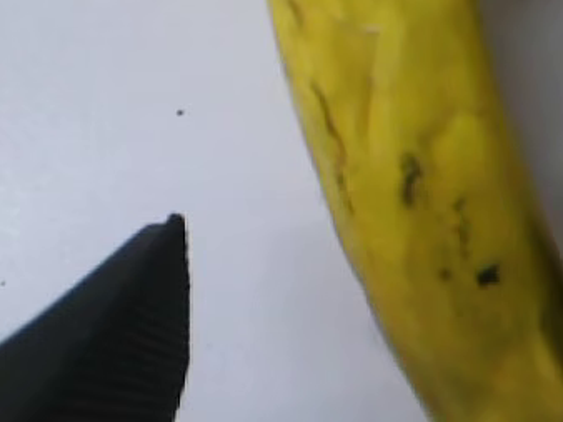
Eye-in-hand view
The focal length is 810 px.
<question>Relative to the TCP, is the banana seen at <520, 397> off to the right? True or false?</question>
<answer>True</answer>
